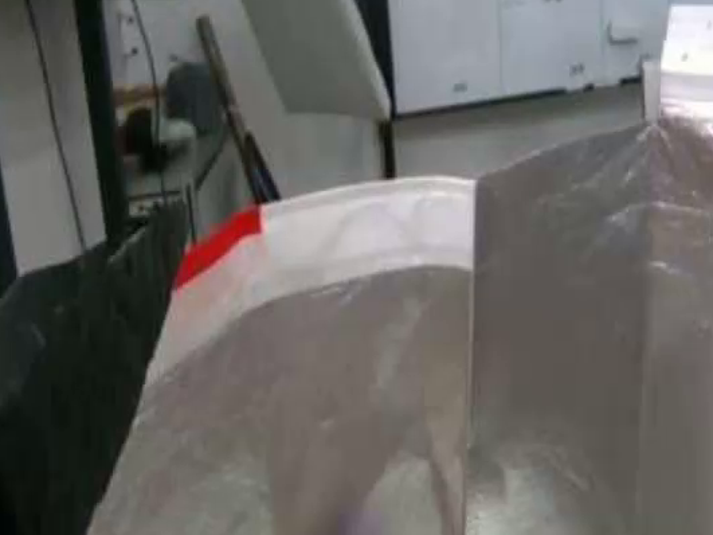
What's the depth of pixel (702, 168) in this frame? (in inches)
Approx. 7.1 in.

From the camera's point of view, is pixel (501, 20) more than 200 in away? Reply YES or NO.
NO.

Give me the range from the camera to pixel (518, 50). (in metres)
Approx. 2.721 m.

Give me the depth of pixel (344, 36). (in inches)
Approx. 61.5 in.

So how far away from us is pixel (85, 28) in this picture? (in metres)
Approx. 1.276 m.

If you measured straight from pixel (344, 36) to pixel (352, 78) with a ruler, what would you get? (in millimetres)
Approx. 120 mm.

